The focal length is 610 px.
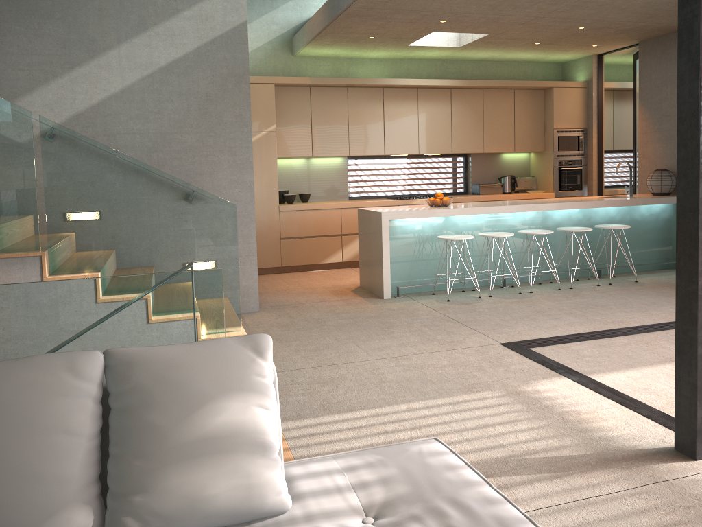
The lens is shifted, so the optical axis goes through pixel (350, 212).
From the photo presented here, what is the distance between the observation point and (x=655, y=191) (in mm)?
7656

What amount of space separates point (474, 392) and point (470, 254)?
3203 millimetres

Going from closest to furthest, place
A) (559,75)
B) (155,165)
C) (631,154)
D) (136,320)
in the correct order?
(136,320)
(155,165)
(559,75)
(631,154)

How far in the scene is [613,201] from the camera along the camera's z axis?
23.0ft

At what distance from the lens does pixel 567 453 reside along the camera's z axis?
9.22ft

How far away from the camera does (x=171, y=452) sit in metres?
1.59

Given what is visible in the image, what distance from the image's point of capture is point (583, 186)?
931 cm

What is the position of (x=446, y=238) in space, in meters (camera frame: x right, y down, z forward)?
(0.96, 0.26, 6.10)

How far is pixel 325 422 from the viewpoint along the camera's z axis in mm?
3237

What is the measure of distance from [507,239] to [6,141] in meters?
4.99

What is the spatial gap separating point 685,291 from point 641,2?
14.8 feet

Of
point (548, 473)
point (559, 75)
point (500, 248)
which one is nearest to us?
point (548, 473)

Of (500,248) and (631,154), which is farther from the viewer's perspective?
(631,154)

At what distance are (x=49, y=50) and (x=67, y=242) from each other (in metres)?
2.04

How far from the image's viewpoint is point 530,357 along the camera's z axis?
4.22 metres

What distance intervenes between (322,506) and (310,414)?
165 centimetres

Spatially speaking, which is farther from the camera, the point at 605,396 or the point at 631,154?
the point at 631,154

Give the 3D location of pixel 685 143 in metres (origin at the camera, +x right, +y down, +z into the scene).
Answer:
(1.48, -0.31, 2.67)

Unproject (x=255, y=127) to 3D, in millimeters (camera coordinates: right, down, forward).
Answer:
(-1228, -1094, 7777)

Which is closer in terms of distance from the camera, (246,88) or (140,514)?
(140,514)

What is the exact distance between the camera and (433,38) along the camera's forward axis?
8.08m

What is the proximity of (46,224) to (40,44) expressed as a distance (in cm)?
197

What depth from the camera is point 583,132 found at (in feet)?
30.4
